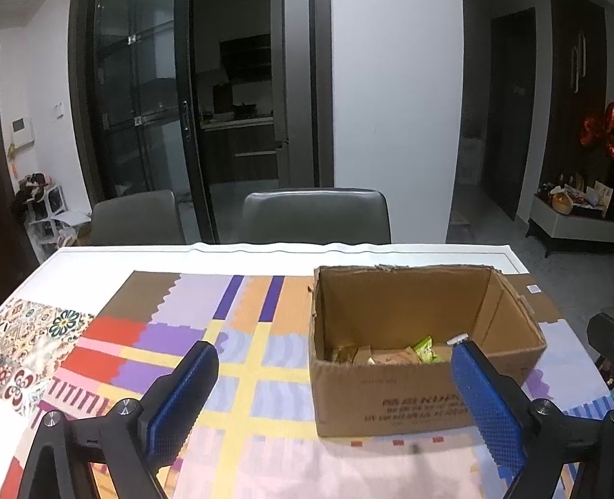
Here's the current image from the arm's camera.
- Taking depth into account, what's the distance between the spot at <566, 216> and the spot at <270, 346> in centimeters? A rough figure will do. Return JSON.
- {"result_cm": 231}
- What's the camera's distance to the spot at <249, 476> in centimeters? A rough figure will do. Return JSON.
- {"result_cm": 27}
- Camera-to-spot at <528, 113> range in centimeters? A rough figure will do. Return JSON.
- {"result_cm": 197}
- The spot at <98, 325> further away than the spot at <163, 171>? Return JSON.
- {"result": false}
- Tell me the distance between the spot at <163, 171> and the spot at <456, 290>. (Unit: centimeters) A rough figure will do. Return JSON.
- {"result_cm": 170}
